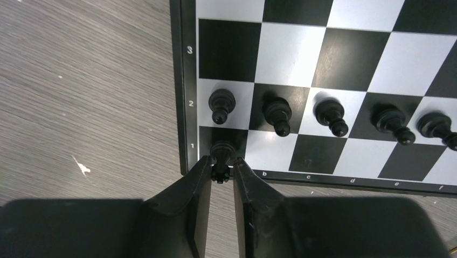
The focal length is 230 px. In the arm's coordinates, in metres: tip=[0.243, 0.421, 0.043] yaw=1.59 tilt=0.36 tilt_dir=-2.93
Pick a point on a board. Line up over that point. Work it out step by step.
Board: at (364, 53)
Going straight down, the gripper lands at: (220, 159)
Gap right in the picture: about 0.074 m
Gap up in the picture: about 0.067 m
Picture right, in the arm's axes = (cos(yaw), sin(yaw)) = (cos(1.59), sin(1.59)) = (-0.019, 1.000)
Picture up, in the arm's axes = (-sin(yaw), cos(yaw)) = (-1.000, -0.019)
Move = gap right * picture right + gap up * picture up = 0.074 * (-0.019, 1.000) + 0.067 * (-1.000, -0.019) = (-0.068, 0.073) m
New position = tip + move = (0.243, 0.421) + (-0.068, 0.073) = (0.175, 0.494) m
Distance to move = sqrt((-0.068)^2 + 0.073^2) = 0.100 m
Lined up already (within 0.02 m)? 0.100 >= 0.02, so no
